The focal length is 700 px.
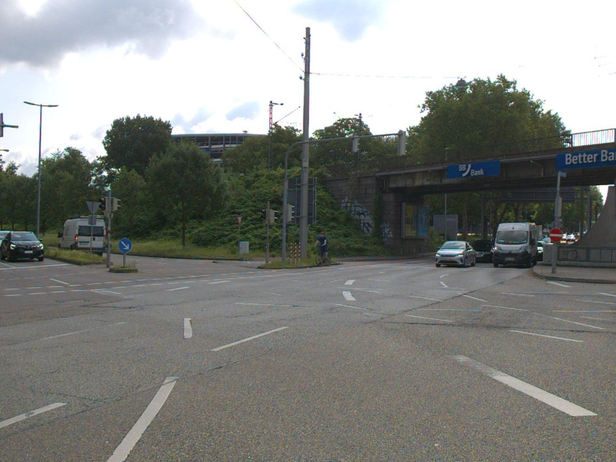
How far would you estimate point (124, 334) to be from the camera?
13732 mm

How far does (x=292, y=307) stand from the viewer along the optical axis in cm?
1921

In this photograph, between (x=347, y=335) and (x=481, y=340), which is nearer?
(x=481, y=340)

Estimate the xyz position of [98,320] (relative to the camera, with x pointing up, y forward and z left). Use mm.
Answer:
(-2021, 16756, 4950)

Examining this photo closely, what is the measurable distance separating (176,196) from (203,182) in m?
2.46

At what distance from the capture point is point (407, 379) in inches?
316

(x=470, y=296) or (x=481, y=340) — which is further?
(x=470, y=296)

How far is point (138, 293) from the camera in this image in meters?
25.9

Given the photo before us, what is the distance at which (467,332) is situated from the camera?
1292cm

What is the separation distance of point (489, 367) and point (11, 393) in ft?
18.7

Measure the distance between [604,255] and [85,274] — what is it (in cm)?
2680

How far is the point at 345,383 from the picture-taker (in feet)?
26.5

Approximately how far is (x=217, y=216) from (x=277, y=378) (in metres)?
50.8

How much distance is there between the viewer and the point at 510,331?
42.2 feet

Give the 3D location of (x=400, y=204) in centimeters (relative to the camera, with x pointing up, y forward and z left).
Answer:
(209, 5808, -772)

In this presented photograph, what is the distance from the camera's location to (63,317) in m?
17.8

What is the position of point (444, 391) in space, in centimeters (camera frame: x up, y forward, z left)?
(-163, 746, -146)

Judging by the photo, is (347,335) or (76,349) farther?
(347,335)

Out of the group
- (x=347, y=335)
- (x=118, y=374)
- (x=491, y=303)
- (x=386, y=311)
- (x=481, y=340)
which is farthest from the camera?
(x=491, y=303)

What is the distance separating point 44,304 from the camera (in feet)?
73.0

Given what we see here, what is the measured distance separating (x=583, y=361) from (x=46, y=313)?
14.4 metres

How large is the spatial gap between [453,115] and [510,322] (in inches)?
2623

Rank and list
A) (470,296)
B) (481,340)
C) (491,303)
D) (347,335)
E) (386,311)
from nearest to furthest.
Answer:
(481,340) < (347,335) < (386,311) < (491,303) < (470,296)
